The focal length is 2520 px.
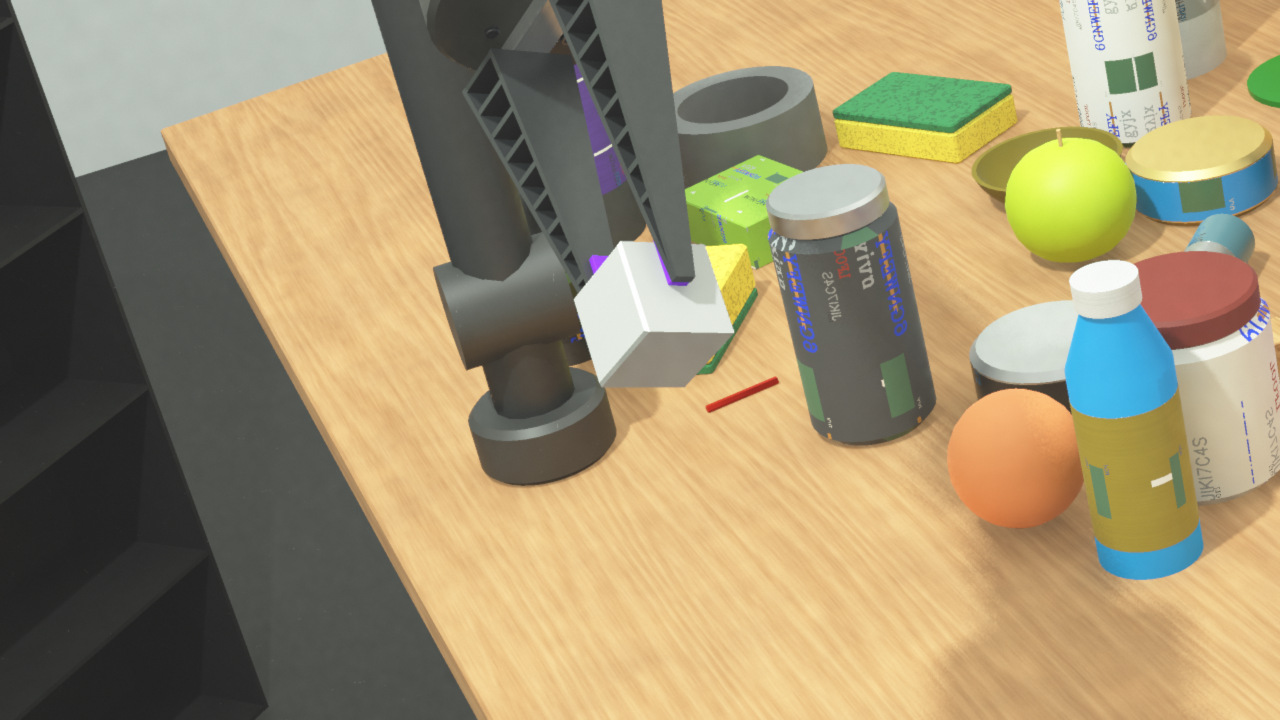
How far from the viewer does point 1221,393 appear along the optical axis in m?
1.16

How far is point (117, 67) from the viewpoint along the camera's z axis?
451.2 centimetres

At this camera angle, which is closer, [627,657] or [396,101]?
[627,657]

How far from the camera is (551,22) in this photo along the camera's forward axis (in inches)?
33.17

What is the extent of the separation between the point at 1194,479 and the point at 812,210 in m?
0.23

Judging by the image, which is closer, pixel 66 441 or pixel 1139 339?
pixel 1139 339

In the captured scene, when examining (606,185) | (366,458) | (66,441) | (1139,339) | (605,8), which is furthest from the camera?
(66,441)

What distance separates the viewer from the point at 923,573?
47.27 inches

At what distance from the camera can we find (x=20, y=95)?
8.207ft

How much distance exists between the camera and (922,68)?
178.0 centimetres

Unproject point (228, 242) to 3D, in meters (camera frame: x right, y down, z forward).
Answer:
(-0.294, -0.084, 1.798)

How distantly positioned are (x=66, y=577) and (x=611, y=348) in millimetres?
2073

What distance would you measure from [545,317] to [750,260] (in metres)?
0.25

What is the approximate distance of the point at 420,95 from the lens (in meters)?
1.30

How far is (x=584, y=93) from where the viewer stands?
1.58m

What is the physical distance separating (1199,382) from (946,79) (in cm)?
55.4

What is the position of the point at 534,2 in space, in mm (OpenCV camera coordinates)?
(-35, -119, 838)
